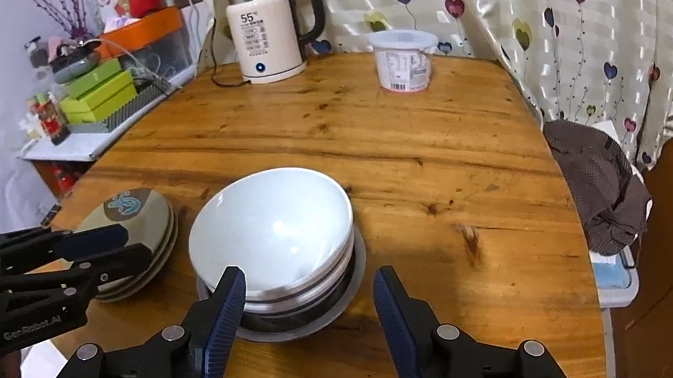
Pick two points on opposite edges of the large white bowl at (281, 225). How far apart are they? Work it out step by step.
Actual span ≈ 10.8 cm
Opposite edges: (190, 257), (351, 208)
Apparent span = √((351 − 190)² + (257 − 208)²) = 168 px
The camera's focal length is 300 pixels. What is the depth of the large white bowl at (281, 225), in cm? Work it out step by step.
Distance from the camera = focal length × actual span / apparent span = 300 × 10.8 / 168 = 19.3 cm
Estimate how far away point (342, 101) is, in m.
0.47
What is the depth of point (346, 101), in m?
0.47
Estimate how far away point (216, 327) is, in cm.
8.0
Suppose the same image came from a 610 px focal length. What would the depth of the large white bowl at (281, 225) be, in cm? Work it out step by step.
Distance from the camera = focal length × actual span / apparent span = 610 × 10.8 / 168 = 39.2 cm
